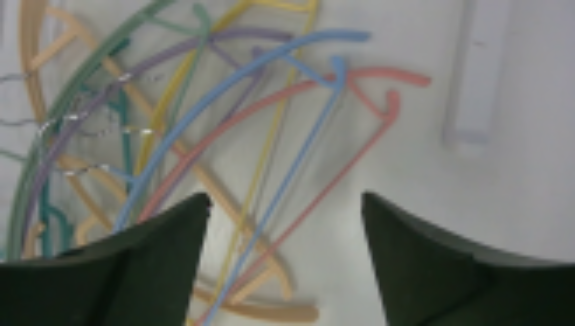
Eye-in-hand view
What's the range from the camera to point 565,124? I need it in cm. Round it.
27 centimeters
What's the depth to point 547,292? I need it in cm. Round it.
5 centimeters
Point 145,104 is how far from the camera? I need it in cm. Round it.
29 centimeters
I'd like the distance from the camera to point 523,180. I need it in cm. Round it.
27 centimeters
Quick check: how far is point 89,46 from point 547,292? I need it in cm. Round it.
38 centimeters
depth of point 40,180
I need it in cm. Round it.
27 centimeters
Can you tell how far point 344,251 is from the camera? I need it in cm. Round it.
29 centimeters
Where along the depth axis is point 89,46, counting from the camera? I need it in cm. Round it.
30 centimeters
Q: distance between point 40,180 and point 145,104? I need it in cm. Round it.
12 centimeters
